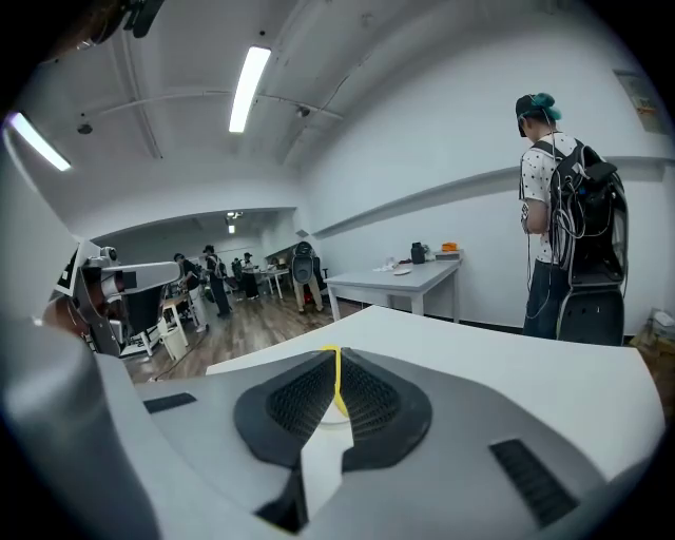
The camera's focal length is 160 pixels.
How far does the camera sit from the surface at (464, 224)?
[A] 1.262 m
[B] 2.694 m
[A] 1.262 m

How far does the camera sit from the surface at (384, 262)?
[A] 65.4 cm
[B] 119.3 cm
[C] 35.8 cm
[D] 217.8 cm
[D] 217.8 cm

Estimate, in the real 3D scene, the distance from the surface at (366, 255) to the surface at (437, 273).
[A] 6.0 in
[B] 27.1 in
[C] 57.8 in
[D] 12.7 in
[C] 57.8 in

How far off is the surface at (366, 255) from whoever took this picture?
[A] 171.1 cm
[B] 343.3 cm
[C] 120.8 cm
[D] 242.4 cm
[D] 242.4 cm

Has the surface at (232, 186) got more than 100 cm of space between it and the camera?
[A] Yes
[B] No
[A] Yes

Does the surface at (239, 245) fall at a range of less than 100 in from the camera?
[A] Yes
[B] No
[B] No

